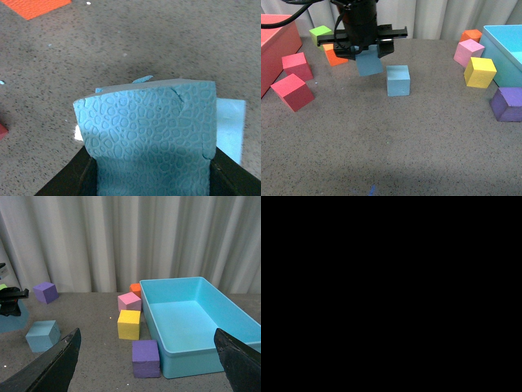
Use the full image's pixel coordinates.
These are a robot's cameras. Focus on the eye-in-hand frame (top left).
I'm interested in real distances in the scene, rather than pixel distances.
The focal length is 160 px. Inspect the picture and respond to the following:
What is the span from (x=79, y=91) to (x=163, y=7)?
0.147m

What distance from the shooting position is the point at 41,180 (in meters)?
0.197

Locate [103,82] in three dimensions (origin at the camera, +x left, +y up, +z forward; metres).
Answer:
(0.032, 0.022, 0.198)

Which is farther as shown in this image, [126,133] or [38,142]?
[38,142]

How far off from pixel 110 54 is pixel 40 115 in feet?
0.369

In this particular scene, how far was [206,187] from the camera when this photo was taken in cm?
7.1

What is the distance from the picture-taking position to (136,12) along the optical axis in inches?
7.87

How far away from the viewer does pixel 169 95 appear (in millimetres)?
67

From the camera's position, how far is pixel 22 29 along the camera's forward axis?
0.194m

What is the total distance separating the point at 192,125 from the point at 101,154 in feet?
0.134

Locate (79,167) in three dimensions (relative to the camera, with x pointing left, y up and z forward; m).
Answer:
(0.021, -0.027, 0.066)

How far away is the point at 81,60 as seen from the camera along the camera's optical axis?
0.197 m

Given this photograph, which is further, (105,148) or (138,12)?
(138,12)

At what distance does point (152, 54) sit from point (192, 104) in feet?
0.481

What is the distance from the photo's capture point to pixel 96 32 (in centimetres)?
19.8

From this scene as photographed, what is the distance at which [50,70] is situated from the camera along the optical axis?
19.5cm

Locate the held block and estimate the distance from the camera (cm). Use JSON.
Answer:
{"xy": [151, 139], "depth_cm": 6.9}
